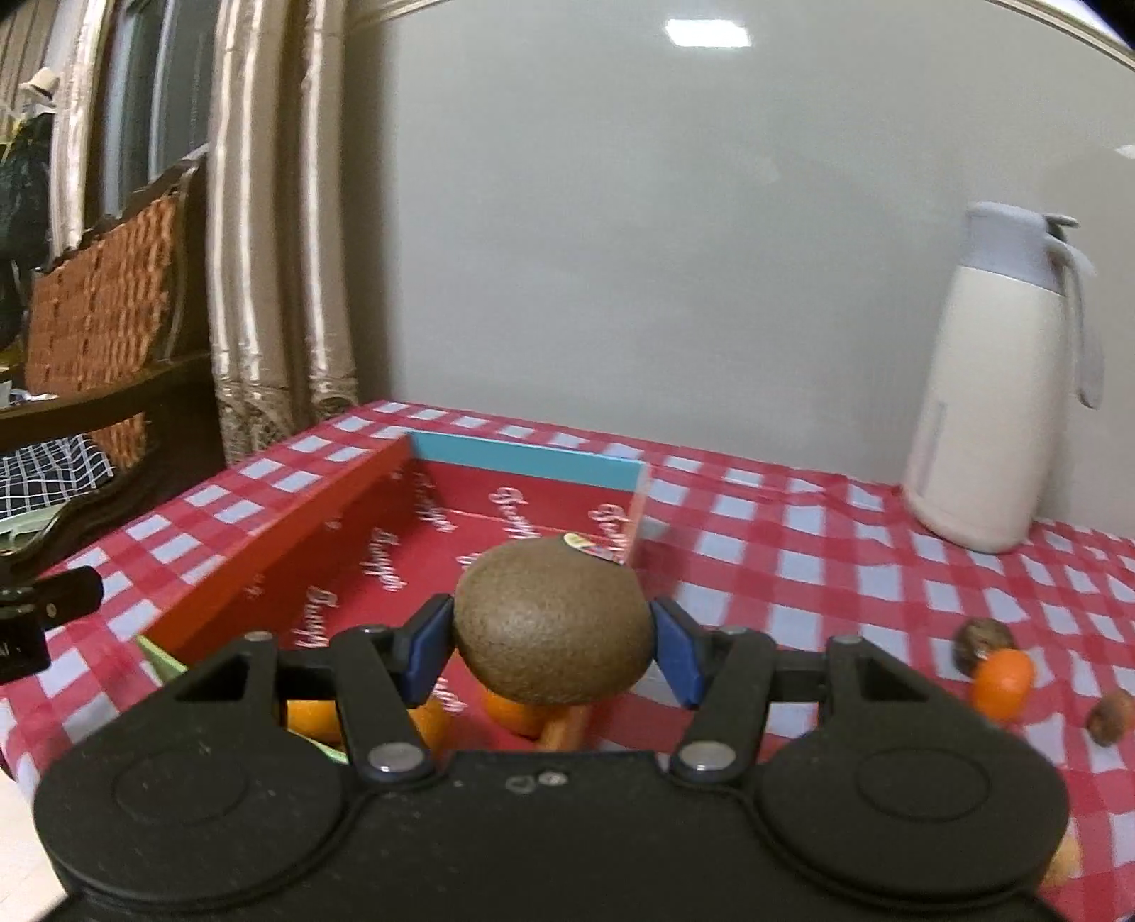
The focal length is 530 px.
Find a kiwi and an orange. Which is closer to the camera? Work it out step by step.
Kiwi: at (553, 622), depth ≈ 11.2 cm
Orange: at (518, 718), depth ≈ 18.9 cm
Compare the depths: 11.2 < 18.9
Closer: kiwi
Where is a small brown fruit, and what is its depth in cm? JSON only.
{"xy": [979, 638], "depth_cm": 20.7}
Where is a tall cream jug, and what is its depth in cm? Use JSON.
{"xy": [991, 424], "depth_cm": 28.2}
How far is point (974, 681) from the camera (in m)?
0.19
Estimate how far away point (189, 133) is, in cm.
100.9
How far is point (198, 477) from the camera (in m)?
0.68
